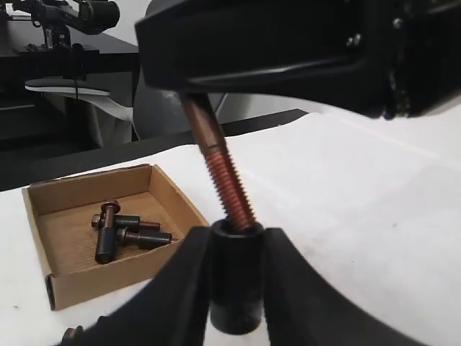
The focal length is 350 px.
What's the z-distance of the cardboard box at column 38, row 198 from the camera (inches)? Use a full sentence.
Seen from the camera, the cardboard box at column 38, row 198 lies at a depth of 16.3 inches.
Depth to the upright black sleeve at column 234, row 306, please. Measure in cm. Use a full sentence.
In camera coordinates, the upright black sleeve at column 234, row 306 has a depth of 10.8 centimetres.
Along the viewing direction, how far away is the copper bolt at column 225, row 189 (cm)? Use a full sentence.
Seen from the camera, the copper bolt at column 225, row 189 lies at a depth of 11.1 centimetres.
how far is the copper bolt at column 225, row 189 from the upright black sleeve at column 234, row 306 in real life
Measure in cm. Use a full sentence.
A string stretched from the upright black sleeve at column 234, row 306 to the copper bolt at column 225, row 189 would measure 3.5 centimetres.
